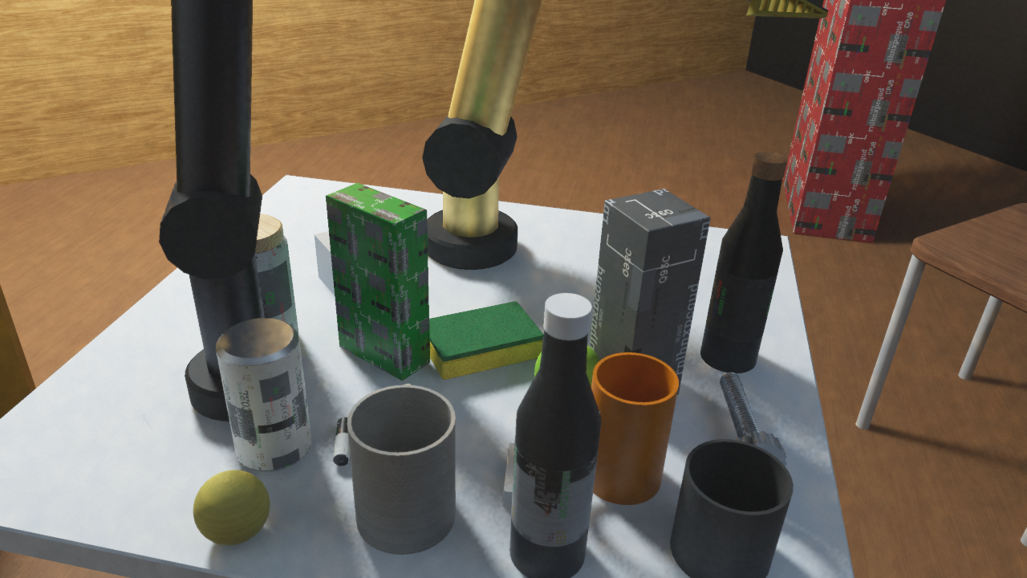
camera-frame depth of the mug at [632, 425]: 63.3 cm
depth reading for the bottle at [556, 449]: 53.7 cm
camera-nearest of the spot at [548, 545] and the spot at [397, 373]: the spot at [548, 545]
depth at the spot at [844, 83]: 233.1 cm
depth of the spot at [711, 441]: 62.7 cm
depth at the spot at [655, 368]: 67.6 cm
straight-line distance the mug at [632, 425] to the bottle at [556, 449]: 11.6 cm
